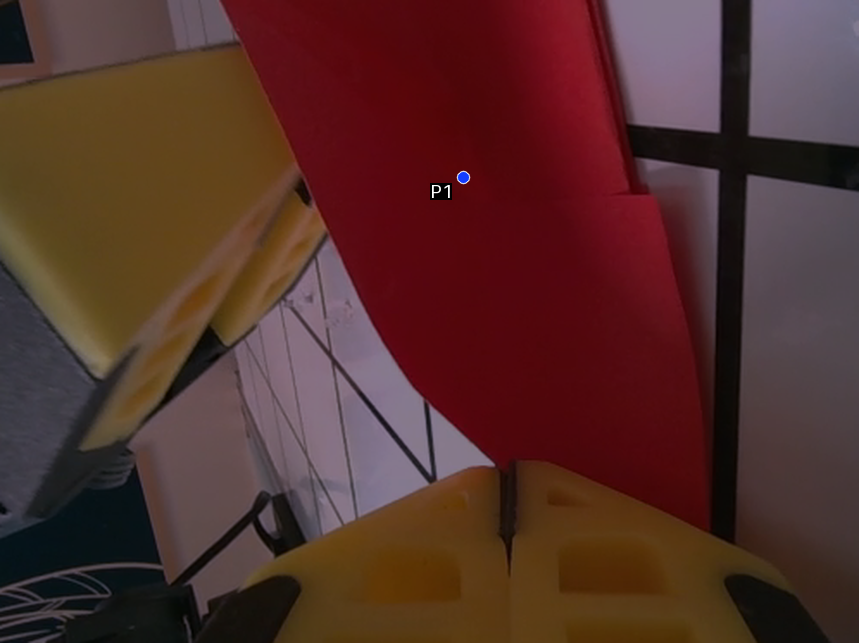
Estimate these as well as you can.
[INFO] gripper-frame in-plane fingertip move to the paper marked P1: 1 cm to the left and 4 cm up
